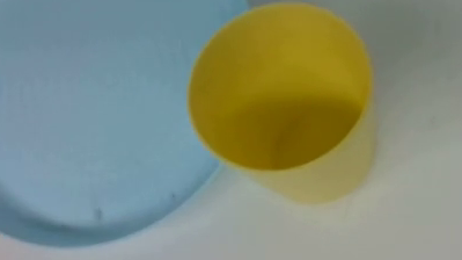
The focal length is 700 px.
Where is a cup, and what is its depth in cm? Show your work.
Pixel: (280, 84)
Endpoints: (282, 4), (282, 194)
Size in the image = 194 - 4 = 190 px
True size ≈ 8.4 cm
Depth = focal length × true size / size in the image = 700 × 8.4 / 190 = 30.9 cm
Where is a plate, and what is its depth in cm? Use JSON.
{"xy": [83, 67], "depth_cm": 40.6}
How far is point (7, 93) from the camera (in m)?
0.412
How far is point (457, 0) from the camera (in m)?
0.373
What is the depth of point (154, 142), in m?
0.379
